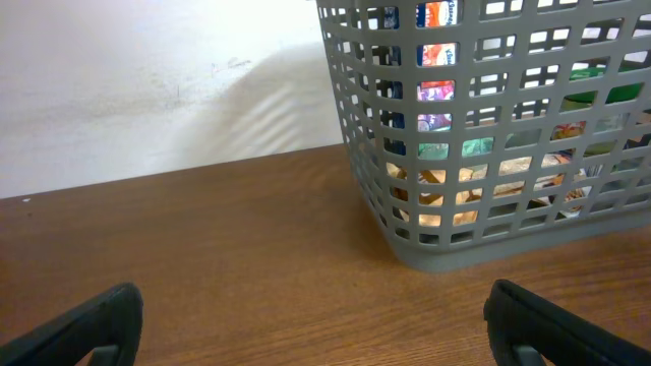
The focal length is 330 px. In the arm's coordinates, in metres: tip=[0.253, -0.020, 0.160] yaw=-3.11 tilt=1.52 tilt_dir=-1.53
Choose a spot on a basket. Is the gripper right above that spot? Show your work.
Basket: at (512, 140)
Where the gripper would land: below the image
Gap right in the image ≈ 0.137 m
Gap up in the image ≈ 0.166 m
Image right, in the arm's axes = (cos(yaw), sin(yaw)) = (cos(-3.11), sin(-3.11)) = (-1.000, -0.032)
Image up, in the arm's axes = (-sin(yaw), cos(yaw)) = (0.032, -1.000)
Move = gap right × image right + gap up × image up = 0.137 × (-1.000, -0.032) + 0.166 × (0.032, -1.000) = (-0.132, -0.170) m
Goal = tip + move = (0.253, -0.020) + (-0.132, -0.170) = (0.121, -0.190) m
Distance to move = √((-0.132)² + (-0.170)²) = 0.215 m
Lined up (within 0.02 m)? 0.215 ≥ 0.02, so no
